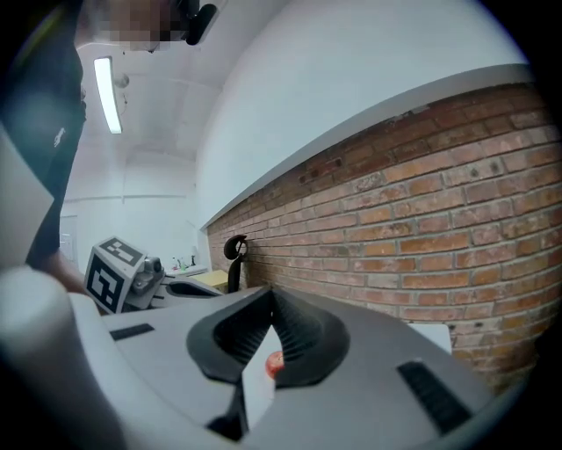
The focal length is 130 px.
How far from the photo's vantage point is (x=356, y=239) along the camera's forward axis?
438mm

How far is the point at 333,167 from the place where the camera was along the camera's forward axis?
48.5 centimetres

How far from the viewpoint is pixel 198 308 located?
0.203 feet

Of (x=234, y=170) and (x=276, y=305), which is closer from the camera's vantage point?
(x=276, y=305)

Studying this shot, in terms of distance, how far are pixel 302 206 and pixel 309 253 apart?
0.22 m

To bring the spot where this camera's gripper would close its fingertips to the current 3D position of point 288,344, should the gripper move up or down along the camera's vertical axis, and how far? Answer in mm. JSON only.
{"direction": "down", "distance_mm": 32}

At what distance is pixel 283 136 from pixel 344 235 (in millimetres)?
469

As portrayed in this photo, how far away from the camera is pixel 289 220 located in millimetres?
687

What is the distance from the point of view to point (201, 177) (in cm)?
179.8

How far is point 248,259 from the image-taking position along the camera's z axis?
1.06 metres

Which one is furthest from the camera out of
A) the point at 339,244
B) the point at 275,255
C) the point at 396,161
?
the point at 275,255

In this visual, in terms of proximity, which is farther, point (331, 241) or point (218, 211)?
point (218, 211)

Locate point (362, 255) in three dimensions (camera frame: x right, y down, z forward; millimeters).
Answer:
(294, 108, 421)

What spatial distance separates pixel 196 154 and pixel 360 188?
2993 mm

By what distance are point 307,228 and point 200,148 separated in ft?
7.99

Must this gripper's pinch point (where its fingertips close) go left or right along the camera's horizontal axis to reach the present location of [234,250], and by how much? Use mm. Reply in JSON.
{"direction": "left", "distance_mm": 279}

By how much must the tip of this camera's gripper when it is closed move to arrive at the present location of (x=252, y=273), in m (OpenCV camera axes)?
(-0.206, 0.339, 0.912)

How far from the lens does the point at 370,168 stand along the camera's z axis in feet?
1.25

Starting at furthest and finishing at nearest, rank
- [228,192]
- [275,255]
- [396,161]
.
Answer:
[228,192] → [275,255] → [396,161]

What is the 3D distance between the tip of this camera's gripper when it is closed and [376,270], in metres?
0.45

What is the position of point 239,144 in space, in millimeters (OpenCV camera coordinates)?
(-269, -543, 804)

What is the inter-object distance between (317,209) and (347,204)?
133 mm

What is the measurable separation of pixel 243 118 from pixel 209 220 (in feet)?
3.84

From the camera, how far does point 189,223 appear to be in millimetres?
2086

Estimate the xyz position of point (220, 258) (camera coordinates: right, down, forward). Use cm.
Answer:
(-77.2, 45.2, 165.7)

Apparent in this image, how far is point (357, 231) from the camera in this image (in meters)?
0.43

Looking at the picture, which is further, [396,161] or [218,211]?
[218,211]
